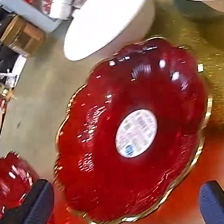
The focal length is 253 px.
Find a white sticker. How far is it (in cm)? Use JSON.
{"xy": [134, 133], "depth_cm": 22.0}
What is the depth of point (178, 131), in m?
0.18
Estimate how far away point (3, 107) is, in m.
0.59
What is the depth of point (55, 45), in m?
0.52
